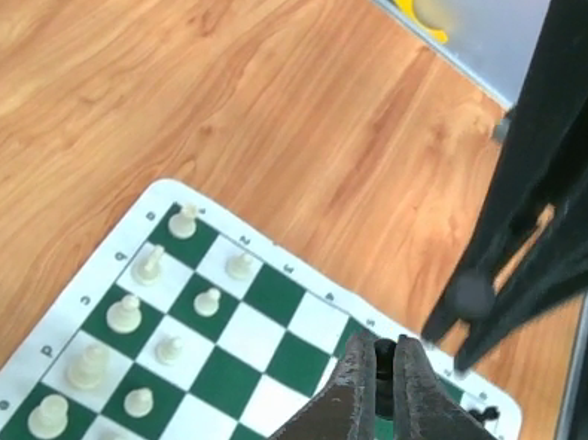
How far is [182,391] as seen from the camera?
405mm

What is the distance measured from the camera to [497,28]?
715mm

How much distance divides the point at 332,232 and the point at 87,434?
22.9 cm

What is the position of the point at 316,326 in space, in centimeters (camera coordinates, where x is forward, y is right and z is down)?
(46.3, 1.7, 7.7)

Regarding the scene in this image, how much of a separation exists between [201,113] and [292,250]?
127 mm

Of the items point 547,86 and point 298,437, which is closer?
point 298,437

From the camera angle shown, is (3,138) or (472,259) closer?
(472,259)

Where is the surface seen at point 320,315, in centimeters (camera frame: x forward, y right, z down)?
(46.9, 2.0, 7.0)

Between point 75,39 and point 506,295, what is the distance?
0.41 metres

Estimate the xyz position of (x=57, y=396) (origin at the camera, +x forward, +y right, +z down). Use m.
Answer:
(0.377, -0.131, 0.100)

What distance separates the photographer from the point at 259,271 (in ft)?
1.53

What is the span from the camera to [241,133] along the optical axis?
0.52 m

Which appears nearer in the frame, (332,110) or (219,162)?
(219,162)

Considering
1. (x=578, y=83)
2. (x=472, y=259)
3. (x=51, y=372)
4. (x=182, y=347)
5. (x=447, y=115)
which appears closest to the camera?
(x=578, y=83)

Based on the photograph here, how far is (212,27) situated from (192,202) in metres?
0.17

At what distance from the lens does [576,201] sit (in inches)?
7.10

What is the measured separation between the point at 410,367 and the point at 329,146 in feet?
1.46

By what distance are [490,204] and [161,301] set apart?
0.919ft

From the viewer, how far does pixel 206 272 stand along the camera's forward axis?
0.45m

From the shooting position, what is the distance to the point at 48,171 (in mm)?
444

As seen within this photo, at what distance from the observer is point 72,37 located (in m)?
0.50

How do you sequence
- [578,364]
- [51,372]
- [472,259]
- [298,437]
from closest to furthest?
[298,437] < [472,259] < [51,372] < [578,364]

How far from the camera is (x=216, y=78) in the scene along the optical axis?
538 millimetres
